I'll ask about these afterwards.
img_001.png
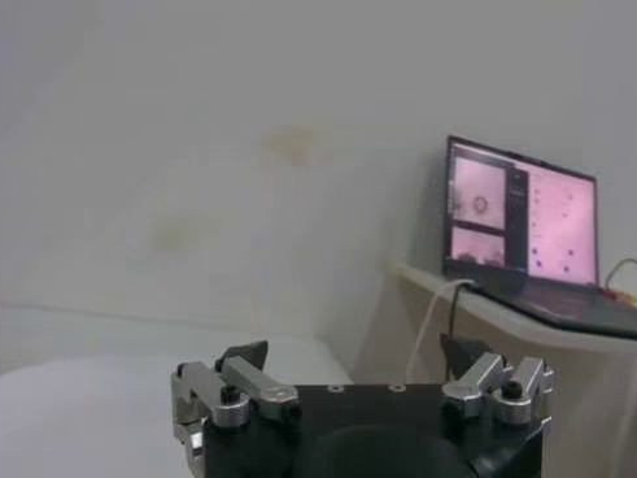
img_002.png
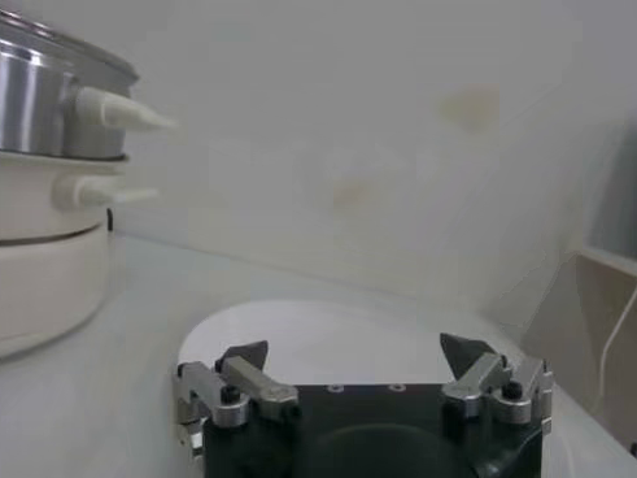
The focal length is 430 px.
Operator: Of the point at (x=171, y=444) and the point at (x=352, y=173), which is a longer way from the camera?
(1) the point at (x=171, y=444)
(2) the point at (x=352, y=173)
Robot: 2
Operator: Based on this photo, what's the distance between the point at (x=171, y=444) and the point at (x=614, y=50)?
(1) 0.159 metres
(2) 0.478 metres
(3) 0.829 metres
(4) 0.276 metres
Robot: 3
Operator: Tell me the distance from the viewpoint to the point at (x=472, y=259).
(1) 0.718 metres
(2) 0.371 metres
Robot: 1
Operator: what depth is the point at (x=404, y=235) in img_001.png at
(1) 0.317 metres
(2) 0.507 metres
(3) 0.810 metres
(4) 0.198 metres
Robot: 3
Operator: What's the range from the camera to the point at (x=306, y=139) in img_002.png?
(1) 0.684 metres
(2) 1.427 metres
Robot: 1
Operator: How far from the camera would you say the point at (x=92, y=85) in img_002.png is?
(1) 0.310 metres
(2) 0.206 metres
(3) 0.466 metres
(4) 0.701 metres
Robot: 1
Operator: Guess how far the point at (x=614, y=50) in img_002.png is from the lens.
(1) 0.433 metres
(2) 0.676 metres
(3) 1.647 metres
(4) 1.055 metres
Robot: 2
